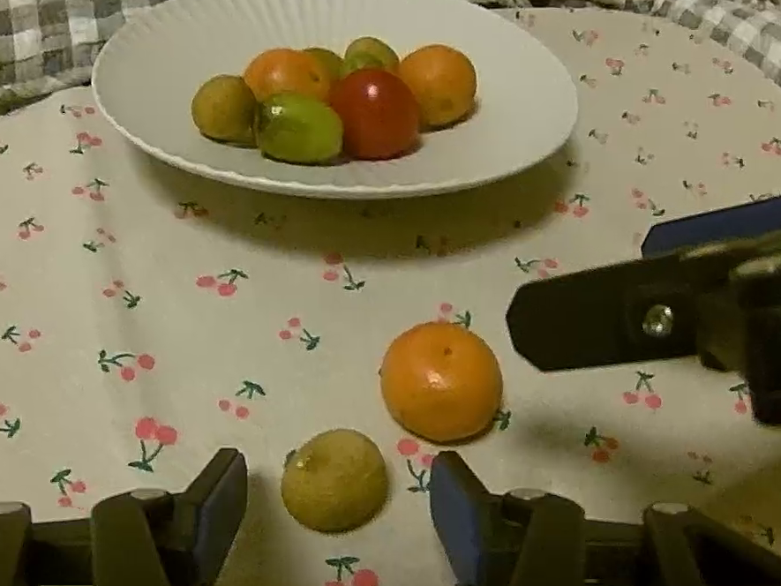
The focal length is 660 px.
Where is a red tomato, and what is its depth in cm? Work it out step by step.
Location: (375, 108)
Edge pixels: (361, 70), (390, 157)
Apparent span = sqrt((390 - 361)^2 + (157 - 70)^2) = 92 px
Real span: about 3.8 cm
Distance from the camera = focal length * real span / apparent span = 660 * 3.8 / 92 = 27.3 cm
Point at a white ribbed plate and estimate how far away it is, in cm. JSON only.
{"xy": [150, 72], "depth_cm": 27.5}
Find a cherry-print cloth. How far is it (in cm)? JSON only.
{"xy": [12, 308], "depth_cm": 21.0}
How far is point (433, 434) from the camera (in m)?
0.183
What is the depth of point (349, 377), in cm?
20.3
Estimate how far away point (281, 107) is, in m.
0.237
